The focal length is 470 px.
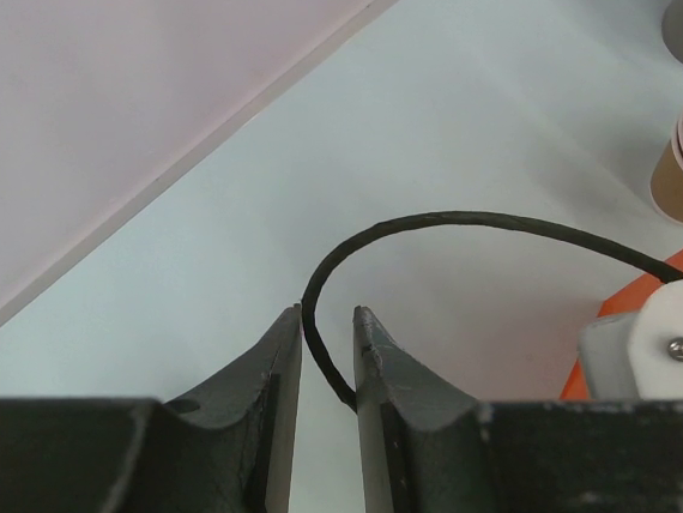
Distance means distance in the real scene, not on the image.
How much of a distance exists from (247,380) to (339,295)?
0.354 metres

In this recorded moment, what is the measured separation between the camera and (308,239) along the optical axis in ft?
1.516

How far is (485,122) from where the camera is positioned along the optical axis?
17.59 inches

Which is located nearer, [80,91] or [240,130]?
[80,91]

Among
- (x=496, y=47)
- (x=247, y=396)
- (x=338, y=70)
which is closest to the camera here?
(x=247, y=396)

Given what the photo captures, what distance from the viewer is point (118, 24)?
1.269 ft

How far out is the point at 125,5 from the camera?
1.243 ft

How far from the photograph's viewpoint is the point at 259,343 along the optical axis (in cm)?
10.8

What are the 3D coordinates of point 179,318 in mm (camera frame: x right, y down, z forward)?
(-166, 63, 475)

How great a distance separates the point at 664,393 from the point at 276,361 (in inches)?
3.13

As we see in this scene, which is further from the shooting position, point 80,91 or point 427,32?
point 427,32

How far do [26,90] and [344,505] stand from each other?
43.8 centimetres

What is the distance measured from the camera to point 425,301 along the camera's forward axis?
41.8 cm

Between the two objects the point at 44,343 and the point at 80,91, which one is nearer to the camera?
the point at 80,91

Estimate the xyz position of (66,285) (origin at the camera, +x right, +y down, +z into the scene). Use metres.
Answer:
(-0.312, 0.033, 0.520)

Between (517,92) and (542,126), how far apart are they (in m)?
0.043

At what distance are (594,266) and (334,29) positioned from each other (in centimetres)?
36.8

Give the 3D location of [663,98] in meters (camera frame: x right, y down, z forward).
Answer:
(0.280, -0.137, 0.411)

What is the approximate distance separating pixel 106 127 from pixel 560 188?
1.414 feet

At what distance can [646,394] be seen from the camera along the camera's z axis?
9.7 centimetres

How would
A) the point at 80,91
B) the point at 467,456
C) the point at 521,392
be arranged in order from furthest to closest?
the point at 80,91, the point at 521,392, the point at 467,456

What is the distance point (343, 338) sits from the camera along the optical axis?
1.403ft

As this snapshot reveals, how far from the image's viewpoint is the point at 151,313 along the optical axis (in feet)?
1.590
